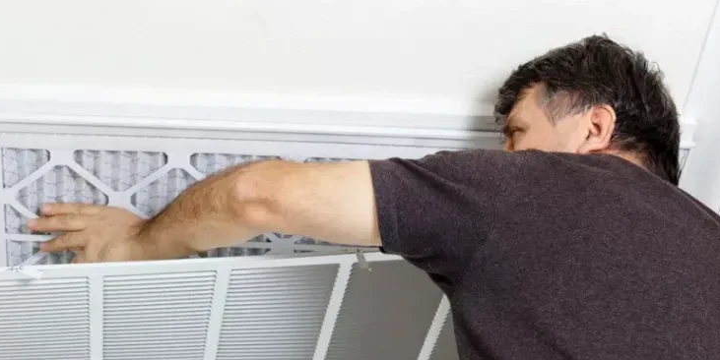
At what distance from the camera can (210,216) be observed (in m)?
0.90

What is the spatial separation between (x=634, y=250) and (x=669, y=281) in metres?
0.05

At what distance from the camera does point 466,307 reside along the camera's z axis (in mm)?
825

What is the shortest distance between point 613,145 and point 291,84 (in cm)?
42

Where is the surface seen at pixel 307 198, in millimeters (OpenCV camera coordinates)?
(-52, 18, 806)

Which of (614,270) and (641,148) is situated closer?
(614,270)

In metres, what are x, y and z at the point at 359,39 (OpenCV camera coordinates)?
(0.00, -0.18, 1.04)

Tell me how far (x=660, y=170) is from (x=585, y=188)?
0.87 feet

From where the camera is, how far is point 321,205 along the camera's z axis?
805mm

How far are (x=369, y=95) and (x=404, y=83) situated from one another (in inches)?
1.9

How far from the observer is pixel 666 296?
0.78 metres

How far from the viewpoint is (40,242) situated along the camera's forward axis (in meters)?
1.09

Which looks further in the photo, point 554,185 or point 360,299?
point 360,299

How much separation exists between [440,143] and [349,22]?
21 cm

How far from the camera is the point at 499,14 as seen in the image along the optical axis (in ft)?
3.44

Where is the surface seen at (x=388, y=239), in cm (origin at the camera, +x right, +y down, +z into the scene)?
(3, 6, 79)

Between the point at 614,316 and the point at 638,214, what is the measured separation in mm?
106

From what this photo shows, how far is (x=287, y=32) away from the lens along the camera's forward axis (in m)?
1.02

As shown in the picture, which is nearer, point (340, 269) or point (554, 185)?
point (554, 185)

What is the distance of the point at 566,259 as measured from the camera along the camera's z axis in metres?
0.78

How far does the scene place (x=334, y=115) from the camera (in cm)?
106
